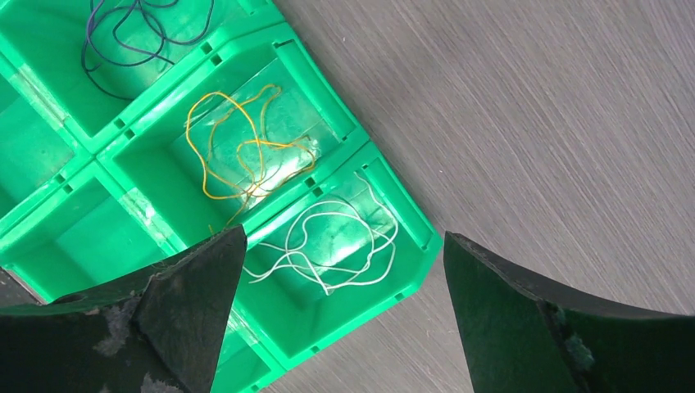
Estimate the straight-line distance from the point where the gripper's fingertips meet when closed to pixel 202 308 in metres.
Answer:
0.061

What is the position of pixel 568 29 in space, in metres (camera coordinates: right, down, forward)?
(0.199, -0.152, 0.318)

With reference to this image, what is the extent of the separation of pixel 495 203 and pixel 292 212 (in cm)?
20.7

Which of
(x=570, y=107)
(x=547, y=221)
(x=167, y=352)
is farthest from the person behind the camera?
(x=547, y=221)

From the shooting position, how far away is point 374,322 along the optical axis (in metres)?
0.392

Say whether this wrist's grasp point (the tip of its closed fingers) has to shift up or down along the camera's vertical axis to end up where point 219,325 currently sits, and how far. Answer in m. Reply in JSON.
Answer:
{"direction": "down", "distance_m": 0.028}

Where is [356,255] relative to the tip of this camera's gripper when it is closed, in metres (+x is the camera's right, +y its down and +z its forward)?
(0.010, 0.044, 0.221)

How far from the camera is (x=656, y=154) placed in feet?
1.126

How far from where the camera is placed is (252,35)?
0.871ft

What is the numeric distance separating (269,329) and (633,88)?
402 millimetres

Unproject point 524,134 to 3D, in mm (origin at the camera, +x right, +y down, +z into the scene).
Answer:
(169, -61, 341)

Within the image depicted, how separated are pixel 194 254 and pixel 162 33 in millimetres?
295

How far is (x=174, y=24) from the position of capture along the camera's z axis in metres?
0.318

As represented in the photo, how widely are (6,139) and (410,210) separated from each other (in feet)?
1.318

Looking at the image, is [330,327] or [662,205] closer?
[330,327]

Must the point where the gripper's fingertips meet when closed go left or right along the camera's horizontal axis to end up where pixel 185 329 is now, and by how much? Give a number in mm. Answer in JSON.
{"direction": "left", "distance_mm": 42}

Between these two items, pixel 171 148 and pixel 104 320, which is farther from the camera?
pixel 171 148

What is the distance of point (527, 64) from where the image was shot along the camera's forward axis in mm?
326

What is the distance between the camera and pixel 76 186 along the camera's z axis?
0.914 ft

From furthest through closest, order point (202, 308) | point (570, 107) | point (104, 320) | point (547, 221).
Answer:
1. point (547, 221)
2. point (570, 107)
3. point (202, 308)
4. point (104, 320)

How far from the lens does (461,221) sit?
363mm

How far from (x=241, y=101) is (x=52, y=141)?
194 millimetres

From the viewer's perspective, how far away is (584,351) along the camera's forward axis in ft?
0.200

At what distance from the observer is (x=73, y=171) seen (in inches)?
10.87

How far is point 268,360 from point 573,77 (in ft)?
1.250

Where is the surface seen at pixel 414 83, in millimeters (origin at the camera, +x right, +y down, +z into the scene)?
(61, -108, 332)

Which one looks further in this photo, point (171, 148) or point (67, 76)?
point (171, 148)
